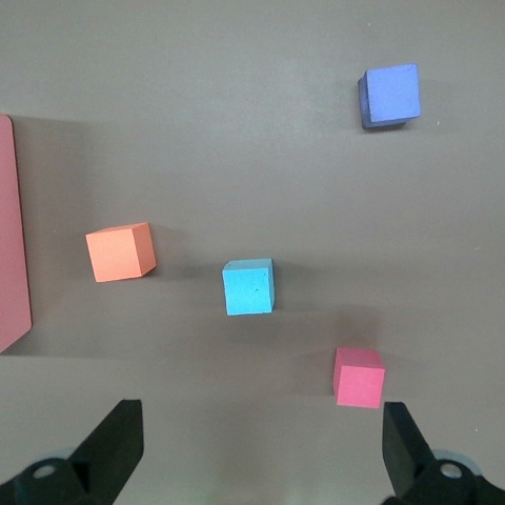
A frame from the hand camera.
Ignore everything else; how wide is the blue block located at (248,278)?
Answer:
My estimate is 61 millimeters.
